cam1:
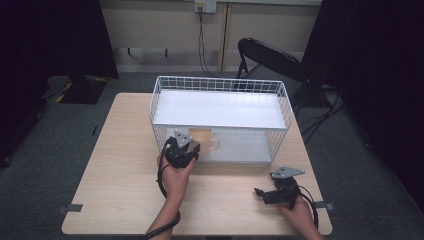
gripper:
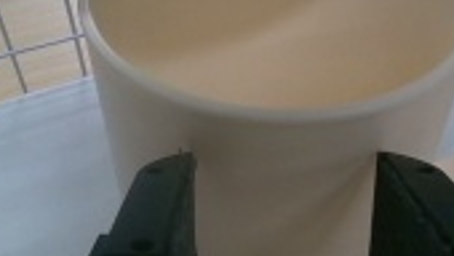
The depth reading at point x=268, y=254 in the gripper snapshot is 0.116 m.
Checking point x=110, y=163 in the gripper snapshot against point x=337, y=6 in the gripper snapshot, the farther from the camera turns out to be point x=110, y=163 in the gripper snapshot.
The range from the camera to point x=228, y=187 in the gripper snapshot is 0.099 m.
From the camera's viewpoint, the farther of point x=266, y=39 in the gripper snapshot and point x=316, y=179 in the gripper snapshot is point x=266, y=39 in the gripper snapshot.
